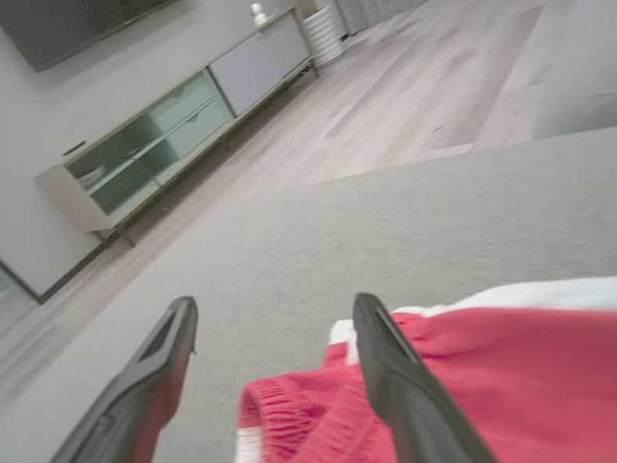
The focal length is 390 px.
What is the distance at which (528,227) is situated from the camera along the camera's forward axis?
233 mm

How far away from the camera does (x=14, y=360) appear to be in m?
1.469

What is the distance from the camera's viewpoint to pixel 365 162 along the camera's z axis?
138.6cm

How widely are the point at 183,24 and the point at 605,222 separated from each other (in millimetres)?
2720

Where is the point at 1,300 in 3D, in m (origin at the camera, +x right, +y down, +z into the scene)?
(-2.038, 0.444, 2.348)

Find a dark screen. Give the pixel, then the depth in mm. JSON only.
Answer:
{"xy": [73, 1], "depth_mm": 1896}

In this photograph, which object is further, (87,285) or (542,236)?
(87,285)

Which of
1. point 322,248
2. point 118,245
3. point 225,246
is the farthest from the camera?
point 118,245

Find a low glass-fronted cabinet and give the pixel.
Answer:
(150, 143)

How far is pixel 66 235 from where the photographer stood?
75.30 inches

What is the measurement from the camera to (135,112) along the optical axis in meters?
1.896

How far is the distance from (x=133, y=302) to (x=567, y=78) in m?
0.558

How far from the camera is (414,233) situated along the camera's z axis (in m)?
0.280

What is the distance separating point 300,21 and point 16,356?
2.651 m

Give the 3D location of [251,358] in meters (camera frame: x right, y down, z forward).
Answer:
(-0.037, 0.084, 0.249)

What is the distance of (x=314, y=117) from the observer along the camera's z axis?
7.123 ft

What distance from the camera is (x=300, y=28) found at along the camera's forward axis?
2844 millimetres

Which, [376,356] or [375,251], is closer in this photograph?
[376,356]
